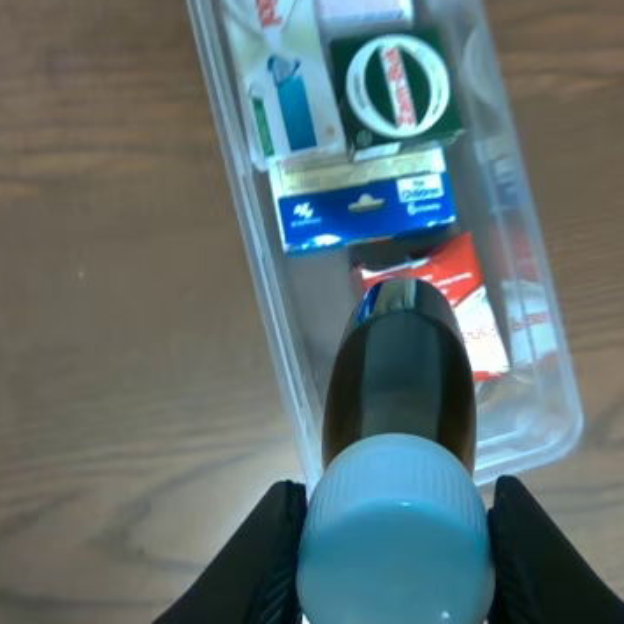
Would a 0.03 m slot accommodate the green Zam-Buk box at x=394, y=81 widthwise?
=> nope
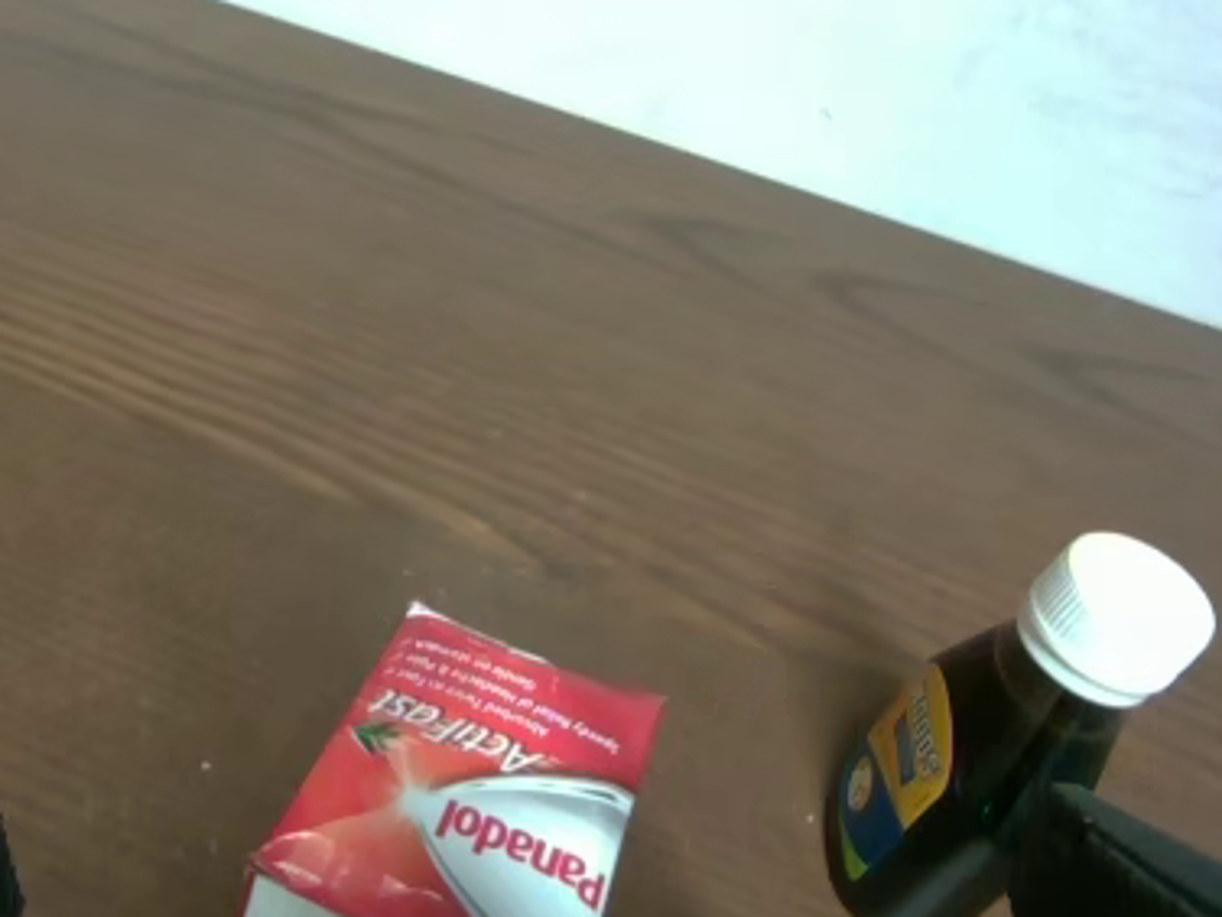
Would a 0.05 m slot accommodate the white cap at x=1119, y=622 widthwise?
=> yep
